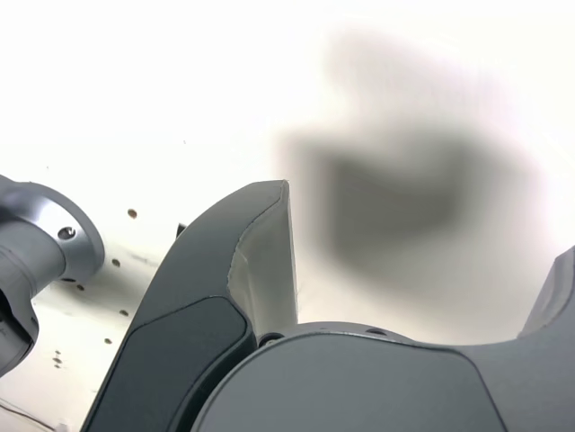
Is point [31, 255] in front of point [433, 220], as seen from the camera?
Answer:
No
What's the depth to point [98, 70]? I need it in m.
Answer:
0.229
What's the range from the camera to point [419, 70]? I need it in m.
Answer:
0.187
Tell me the distance between the camera and point [546, 239]. I need it in m.
Answer:
0.219
Along the viewing direction, how far away is point [309, 51]? I need it in m.
Answer:
0.194
Give the 3D distance separating point [312, 126] and point [309, 51]. I need it in m.
Answer:
0.042
